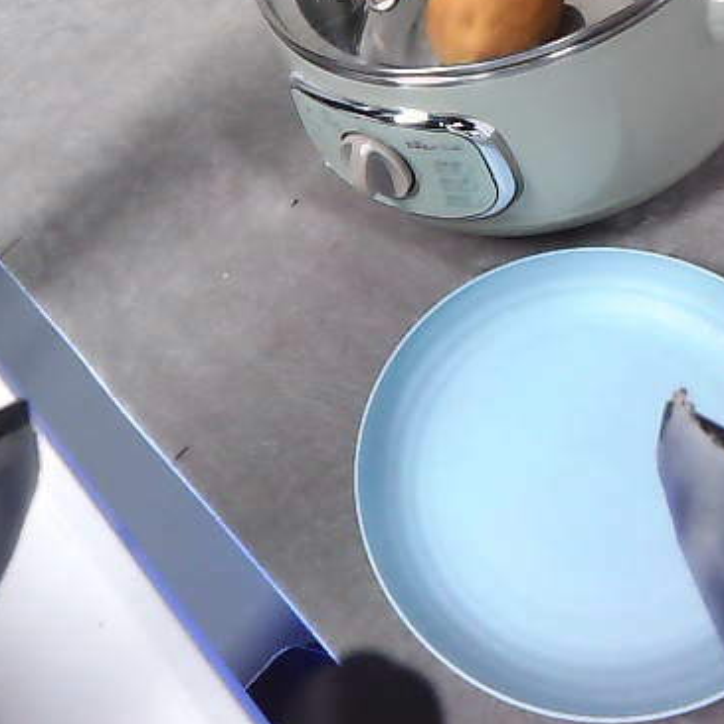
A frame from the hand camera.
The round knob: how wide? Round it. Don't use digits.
four centimetres
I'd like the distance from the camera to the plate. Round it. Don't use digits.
thirty-nine centimetres
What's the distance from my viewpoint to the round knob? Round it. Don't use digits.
forty-one centimetres
